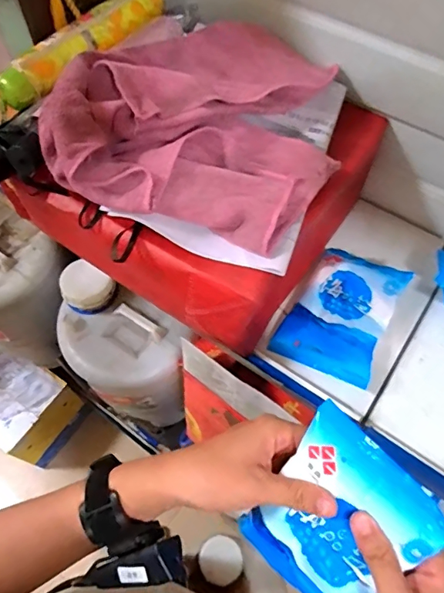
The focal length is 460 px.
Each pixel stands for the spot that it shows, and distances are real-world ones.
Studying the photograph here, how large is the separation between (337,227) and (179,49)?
0.996ft

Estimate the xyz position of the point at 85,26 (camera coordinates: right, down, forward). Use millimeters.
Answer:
(-151, -298, 509)

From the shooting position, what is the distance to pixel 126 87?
0.424 m

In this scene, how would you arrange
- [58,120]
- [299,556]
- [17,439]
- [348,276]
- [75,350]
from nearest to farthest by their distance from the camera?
[299,556] → [58,120] → [348,276] → [75,350] → [17,439]

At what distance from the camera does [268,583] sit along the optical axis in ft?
3.222

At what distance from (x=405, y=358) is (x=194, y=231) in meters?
0.308

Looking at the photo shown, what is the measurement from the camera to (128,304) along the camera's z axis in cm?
85.5

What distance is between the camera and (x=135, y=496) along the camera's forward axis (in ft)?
1.140

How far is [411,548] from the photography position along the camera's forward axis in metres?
0.303

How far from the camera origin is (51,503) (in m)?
0.370

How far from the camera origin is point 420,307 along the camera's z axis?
1.948 feet

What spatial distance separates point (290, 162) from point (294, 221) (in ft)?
0.243

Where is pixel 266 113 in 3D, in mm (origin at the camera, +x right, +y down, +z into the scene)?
(50, -204, 514)

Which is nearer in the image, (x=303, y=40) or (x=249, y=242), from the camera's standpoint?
(x=249, y=242)

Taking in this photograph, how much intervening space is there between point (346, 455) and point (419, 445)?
0.761 feet

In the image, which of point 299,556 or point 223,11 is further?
point 223,11

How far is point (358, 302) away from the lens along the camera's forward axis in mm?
568

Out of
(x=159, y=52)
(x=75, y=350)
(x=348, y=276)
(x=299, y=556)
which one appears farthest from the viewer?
(x=75, y=350)

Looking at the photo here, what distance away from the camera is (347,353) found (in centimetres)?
53.2

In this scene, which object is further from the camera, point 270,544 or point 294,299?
point 294,299

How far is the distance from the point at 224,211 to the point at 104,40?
0.271 meters

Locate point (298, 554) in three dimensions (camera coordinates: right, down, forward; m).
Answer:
(0.058, 0.196, 0.350)

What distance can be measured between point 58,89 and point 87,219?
0.408 feet
